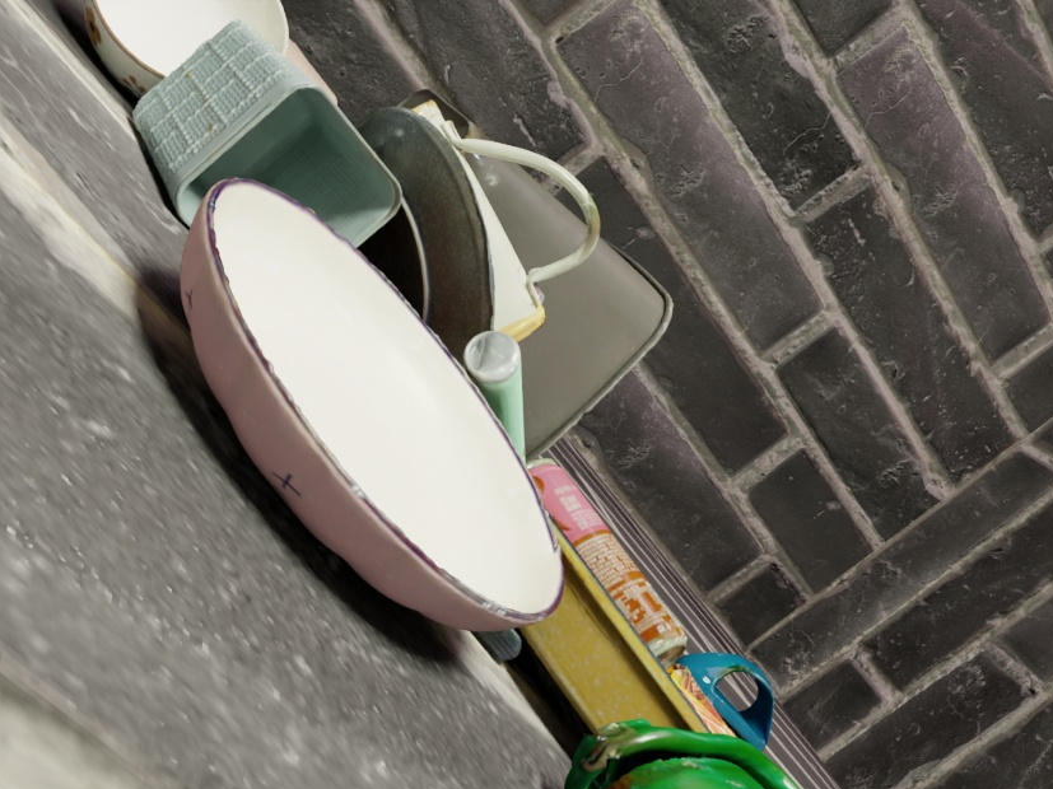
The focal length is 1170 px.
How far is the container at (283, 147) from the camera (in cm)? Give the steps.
Opposite edges: (193, 50), (361, 244)
Physical size: about 13.1 cm
Apparent size = sqrt((361 - 193)^2 + (244 - 50)^2) = 257 px
Depth = focal length * physical size / apparent size = 1170 * 13.1 / 257 = 59.6 cm
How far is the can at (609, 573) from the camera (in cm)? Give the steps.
Opposite edges: (535, 460), (679, 658)
Physical size: about 15.2 cm
Apparent size = sqrt((679 - 535)^2 + (658 - 460)^2) = 245 px
Depth = focal length * physical size / apparent size = 1170 * 15.2 / 245 = 72.6 cm
